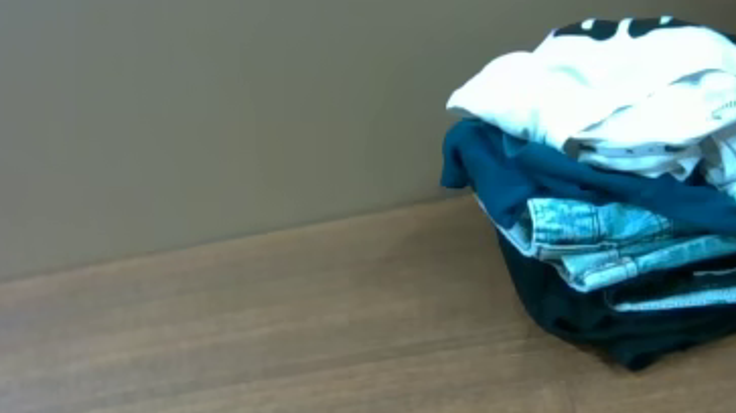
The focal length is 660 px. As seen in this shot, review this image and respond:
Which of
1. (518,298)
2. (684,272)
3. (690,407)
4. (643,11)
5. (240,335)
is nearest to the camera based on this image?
(690,407)

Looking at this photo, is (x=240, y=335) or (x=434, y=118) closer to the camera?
(x=240, y=335)

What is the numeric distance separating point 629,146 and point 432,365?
0.182 m

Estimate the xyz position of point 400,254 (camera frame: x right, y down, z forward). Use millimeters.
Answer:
(29, 40, 555)

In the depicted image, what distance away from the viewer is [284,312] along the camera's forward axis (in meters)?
0.514

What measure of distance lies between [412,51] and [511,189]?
8.09 inches

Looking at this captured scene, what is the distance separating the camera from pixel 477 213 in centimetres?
58.8

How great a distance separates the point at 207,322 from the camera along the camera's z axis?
0.530 m

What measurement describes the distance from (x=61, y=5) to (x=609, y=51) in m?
0.428

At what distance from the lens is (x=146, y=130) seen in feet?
2.017

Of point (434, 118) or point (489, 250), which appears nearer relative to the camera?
point (489, 250)

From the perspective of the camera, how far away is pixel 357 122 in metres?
0.602

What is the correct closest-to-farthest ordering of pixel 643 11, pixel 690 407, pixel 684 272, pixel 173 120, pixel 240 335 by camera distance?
1. pixel 690 407
2. pixel 684 272
3. pixel 240 335
4. pixel 643 11
5. pixel 173 120

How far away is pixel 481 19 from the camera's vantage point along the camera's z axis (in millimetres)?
552

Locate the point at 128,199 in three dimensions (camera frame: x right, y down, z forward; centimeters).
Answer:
(-21.7, -0.6, 64.9)

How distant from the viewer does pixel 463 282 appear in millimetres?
491

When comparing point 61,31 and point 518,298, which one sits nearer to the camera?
point 518,298

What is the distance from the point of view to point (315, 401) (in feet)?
1.343

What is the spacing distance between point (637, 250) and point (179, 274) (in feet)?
1.332

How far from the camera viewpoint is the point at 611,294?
0.377m

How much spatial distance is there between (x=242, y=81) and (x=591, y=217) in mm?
333

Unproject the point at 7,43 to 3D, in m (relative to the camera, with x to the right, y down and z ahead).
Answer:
(-0.287, -0.131, 0.584)
